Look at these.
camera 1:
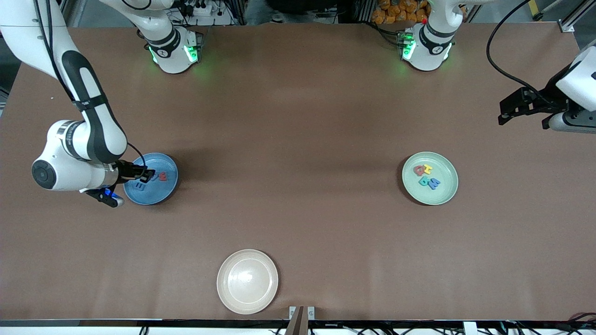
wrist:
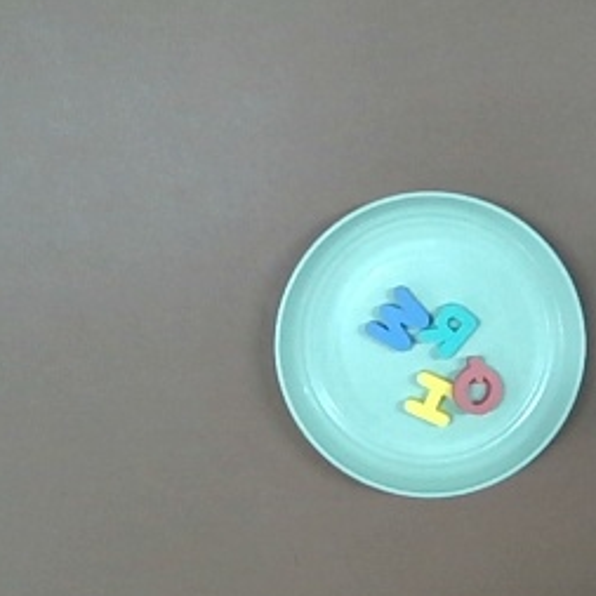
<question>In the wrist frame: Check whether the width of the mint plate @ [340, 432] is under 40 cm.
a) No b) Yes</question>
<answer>b</answer>
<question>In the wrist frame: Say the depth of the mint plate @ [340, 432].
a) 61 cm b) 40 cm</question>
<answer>a</answer>
